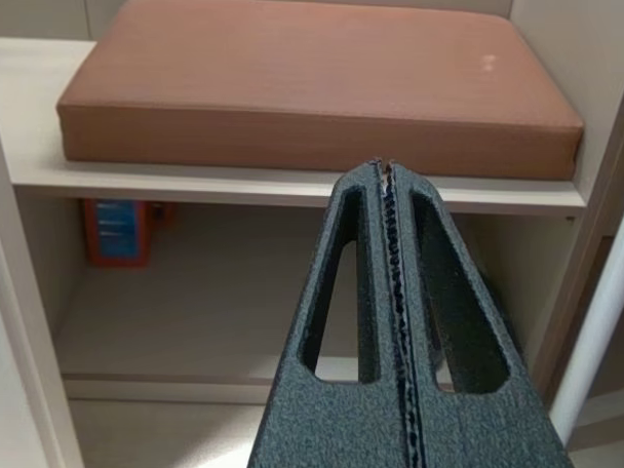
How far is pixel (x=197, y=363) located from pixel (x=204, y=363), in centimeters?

My estimate is 1.2cm.

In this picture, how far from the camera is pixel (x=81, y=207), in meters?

Approximately 1.211m.

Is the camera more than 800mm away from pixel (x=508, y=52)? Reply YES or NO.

YES

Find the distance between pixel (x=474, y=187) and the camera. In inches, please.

It's roughly 36.0in from the lens.

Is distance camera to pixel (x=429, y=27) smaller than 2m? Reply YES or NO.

YES

